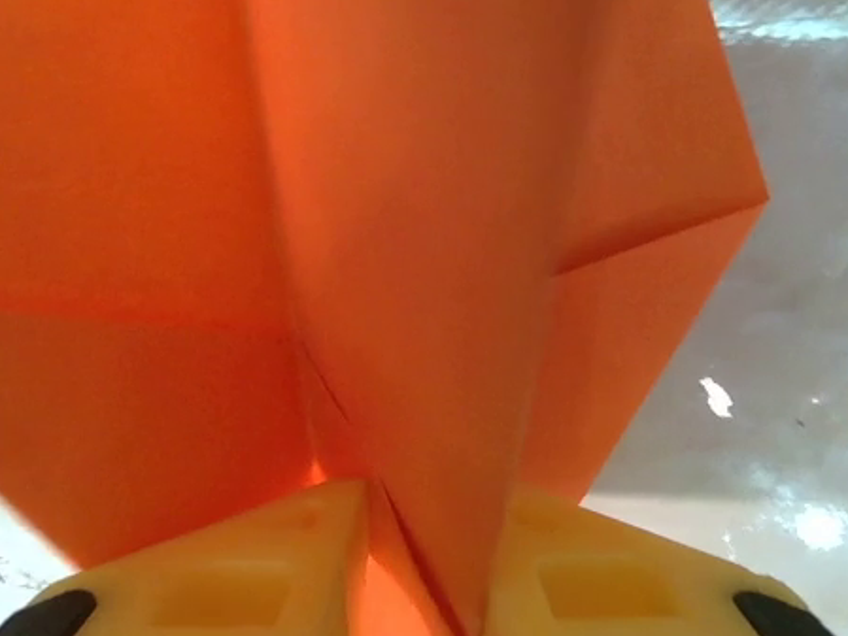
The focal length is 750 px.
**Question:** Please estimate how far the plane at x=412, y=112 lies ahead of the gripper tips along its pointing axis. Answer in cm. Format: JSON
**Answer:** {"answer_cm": 0.5}

